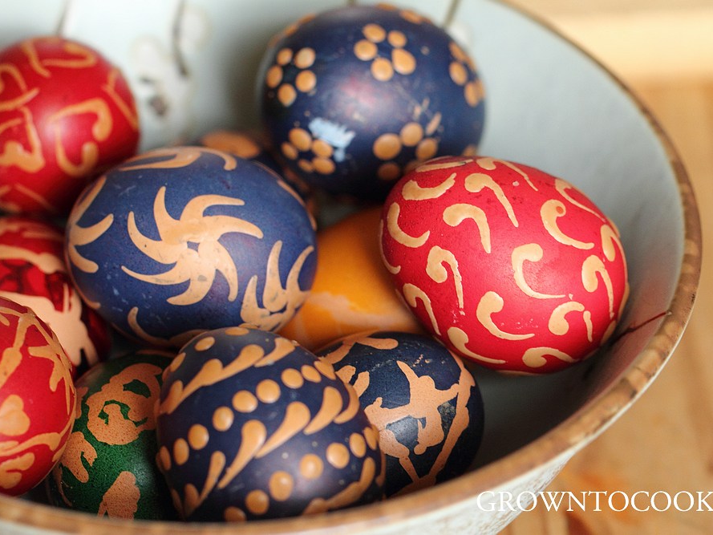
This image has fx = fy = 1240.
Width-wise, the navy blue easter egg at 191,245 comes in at 4.3 cm.
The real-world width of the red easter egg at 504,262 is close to 4.4 cm.
